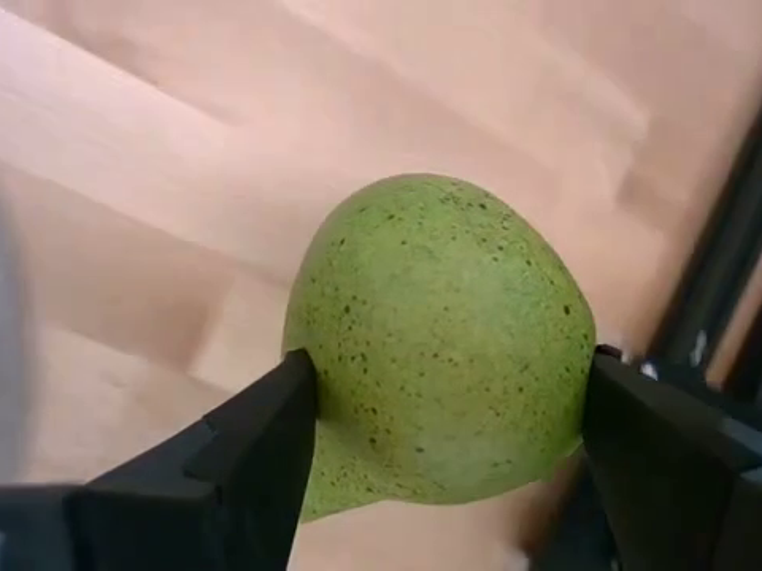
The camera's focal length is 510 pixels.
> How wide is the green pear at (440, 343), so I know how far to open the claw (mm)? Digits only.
56
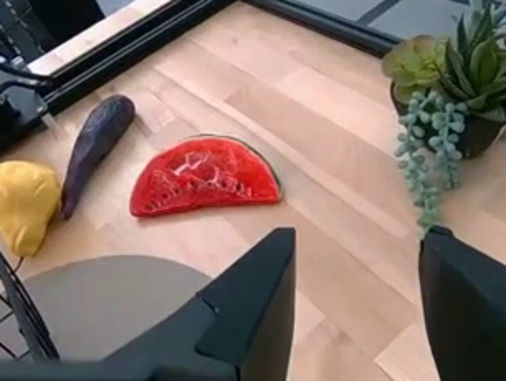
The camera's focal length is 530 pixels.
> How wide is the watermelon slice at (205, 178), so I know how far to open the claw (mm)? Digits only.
68
